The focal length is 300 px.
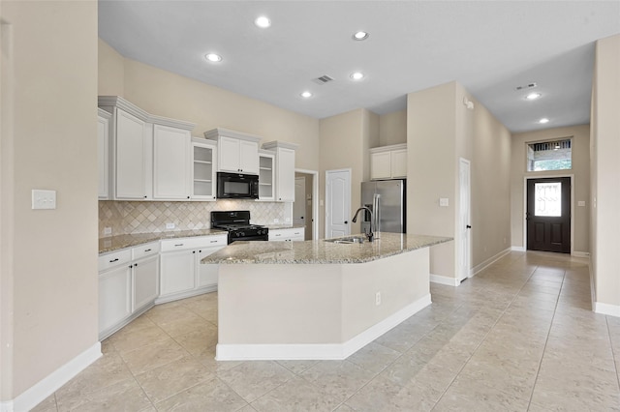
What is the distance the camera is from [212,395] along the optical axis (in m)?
1.93

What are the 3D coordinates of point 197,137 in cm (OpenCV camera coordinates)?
(-156, -94, 419)

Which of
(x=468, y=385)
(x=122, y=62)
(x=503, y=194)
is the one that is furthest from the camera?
(x=503, y=194)

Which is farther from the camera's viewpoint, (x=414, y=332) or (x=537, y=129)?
(x=537, y=129)

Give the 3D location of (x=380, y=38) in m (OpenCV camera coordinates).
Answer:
(0.76, -1.83, 3.30)

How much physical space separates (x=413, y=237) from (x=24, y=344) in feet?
11.0

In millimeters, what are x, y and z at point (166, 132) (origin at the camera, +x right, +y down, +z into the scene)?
(-1795, -925, 3787)

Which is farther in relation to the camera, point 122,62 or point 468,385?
point 122,62

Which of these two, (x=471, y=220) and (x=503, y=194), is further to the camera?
(x=503, y=194)

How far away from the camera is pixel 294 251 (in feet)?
7.89

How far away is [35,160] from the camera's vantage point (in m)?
1.88

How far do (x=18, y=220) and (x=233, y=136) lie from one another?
2.98 meters

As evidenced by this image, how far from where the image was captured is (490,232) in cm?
607

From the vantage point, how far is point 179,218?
421cm

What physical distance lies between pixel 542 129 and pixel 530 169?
102cm

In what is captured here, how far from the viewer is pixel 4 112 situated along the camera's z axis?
1728 millimetres

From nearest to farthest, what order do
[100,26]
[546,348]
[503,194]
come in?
[546,348], [100,26], [503,194]

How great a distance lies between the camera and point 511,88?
15.6 feet

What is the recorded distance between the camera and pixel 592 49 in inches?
140

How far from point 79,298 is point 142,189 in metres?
1.62

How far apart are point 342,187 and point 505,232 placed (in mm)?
4227

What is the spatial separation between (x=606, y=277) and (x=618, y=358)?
53.0 inches

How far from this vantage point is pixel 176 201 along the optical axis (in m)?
4.14
